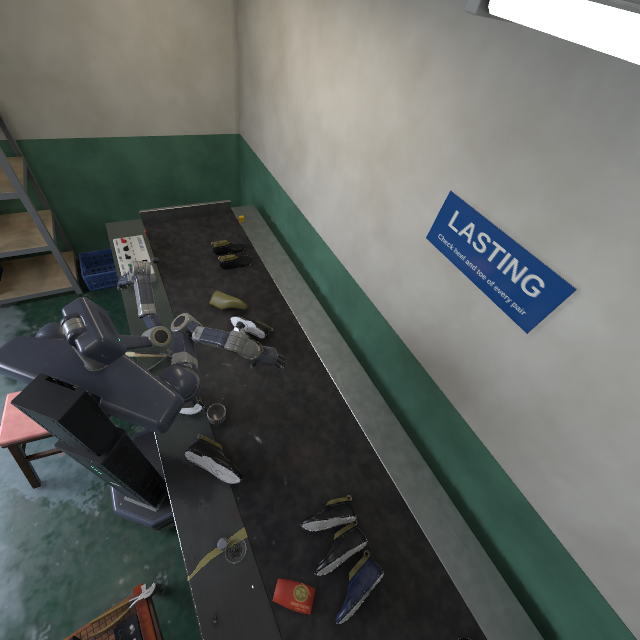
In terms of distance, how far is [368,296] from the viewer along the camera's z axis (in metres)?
1.698

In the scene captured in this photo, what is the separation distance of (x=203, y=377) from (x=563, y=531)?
1563 millimetres

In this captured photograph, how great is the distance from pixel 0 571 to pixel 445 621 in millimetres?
2023

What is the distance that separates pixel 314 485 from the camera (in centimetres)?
137.2

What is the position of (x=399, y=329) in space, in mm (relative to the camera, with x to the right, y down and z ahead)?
(387, 46, 1546)

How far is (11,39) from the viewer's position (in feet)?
5.764

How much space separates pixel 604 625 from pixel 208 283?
88.78 inches

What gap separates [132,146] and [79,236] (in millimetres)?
913

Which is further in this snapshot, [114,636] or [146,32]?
[146,32]

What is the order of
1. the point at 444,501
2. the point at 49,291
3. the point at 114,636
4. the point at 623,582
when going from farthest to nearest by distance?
the point at 49,291 > the point at 444,501 > the point at 114,636 > the point at 623,582

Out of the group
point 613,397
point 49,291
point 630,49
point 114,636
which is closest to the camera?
point 630,49

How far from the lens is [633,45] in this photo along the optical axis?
0.735ft

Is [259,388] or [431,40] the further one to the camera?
[259,388]

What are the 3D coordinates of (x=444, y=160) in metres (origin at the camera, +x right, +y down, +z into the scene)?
(0.425, -0.544, 1.084)

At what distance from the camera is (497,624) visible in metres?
1.180

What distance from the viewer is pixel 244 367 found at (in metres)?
1.671

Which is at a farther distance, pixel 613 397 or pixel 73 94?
pixel 73 94

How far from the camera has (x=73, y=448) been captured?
98.8 cm

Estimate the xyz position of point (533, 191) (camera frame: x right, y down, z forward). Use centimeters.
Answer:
(58.7, -35.3, 87.3)

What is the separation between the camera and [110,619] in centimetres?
110.9

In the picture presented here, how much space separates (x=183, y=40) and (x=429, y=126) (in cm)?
200.0

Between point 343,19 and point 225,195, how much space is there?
2000 millimetres

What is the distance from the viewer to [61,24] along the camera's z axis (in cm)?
180.2
